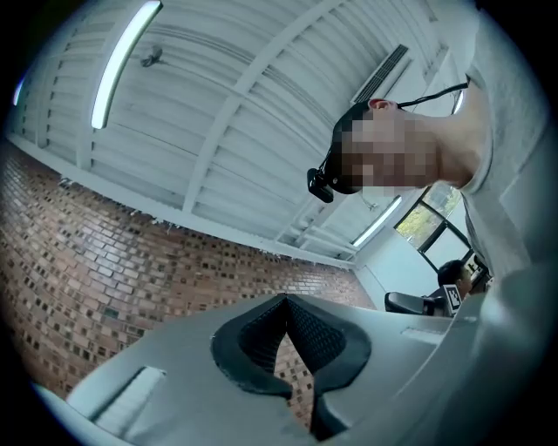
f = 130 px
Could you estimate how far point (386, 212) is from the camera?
~178.0 centimetres
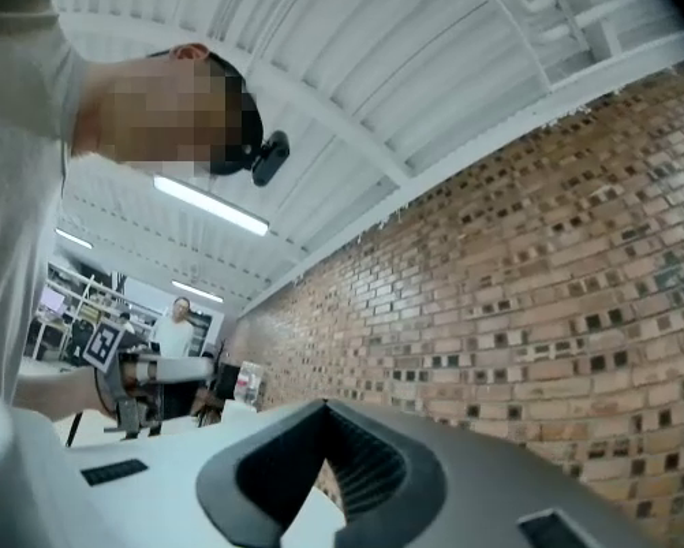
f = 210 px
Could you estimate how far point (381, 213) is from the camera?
~153.9 centimetres
